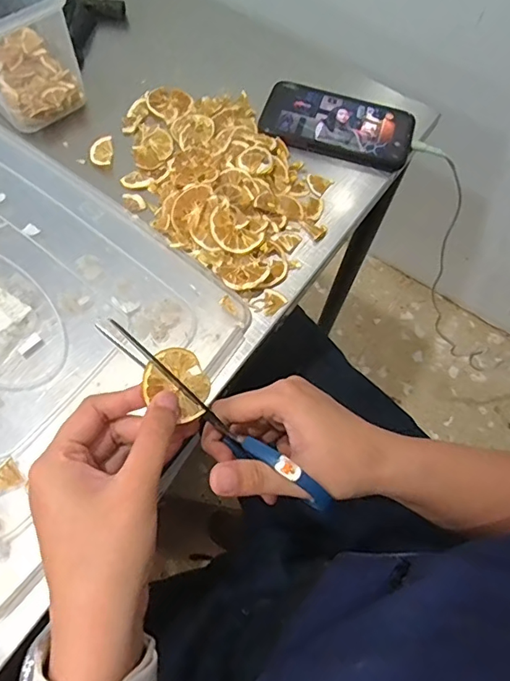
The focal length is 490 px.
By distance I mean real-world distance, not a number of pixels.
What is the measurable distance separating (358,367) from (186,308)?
827mm

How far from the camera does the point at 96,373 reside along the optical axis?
38.3 centimetres

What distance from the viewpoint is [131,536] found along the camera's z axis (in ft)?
0.83

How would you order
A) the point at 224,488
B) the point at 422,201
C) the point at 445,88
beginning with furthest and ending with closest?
the point at 422,201 → the point at 445,88 → the point at 224,488

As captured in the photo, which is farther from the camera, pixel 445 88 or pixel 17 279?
pixel 445 88

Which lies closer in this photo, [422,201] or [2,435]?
[2,435]

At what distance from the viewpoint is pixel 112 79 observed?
1.701ft

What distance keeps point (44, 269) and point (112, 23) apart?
0.34 m

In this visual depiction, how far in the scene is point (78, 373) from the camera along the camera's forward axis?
0.38m

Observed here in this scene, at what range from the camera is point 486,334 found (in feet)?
3.97

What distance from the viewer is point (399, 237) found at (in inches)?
44.69

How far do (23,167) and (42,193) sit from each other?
38 millimetres

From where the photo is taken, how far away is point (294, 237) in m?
0.43

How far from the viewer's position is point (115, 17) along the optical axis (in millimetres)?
531

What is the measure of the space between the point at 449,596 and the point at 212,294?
10.12 inches

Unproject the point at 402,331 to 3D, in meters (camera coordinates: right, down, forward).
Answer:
(0.363, -0.028, 1.214)

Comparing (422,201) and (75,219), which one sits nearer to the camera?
(75,219)

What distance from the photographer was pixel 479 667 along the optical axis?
22.5 centimetres

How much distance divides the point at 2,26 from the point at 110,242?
19.7cm

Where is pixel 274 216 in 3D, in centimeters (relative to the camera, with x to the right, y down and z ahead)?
(1.8, -11.4, 43.6)

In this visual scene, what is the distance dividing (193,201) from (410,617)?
1.081 ft

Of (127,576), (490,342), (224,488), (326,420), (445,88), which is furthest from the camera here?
(490,342)

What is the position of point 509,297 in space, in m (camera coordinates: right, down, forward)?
(0.589, -0.104, 1.138)
